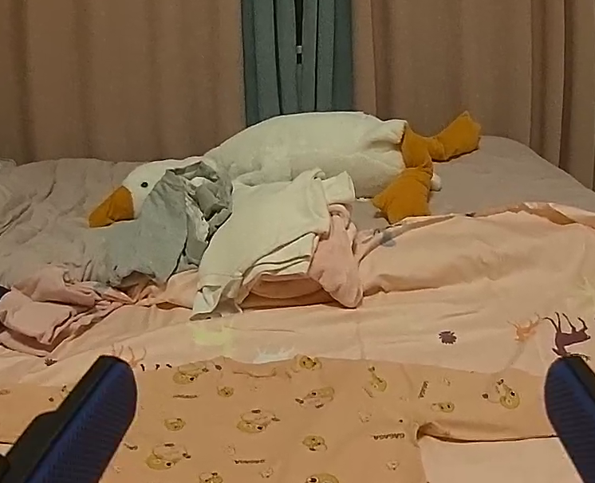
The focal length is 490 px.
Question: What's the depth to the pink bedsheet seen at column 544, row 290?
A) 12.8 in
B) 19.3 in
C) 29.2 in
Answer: C)

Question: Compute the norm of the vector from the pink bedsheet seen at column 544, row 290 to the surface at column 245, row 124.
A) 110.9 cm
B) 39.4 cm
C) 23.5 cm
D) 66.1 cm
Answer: A)

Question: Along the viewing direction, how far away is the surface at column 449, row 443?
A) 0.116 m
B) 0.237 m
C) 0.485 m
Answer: C)

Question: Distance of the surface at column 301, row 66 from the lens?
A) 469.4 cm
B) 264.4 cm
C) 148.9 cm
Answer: C)

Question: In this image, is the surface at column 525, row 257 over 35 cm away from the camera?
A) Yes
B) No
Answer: A)

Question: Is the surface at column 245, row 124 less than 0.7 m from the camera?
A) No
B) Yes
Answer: A)

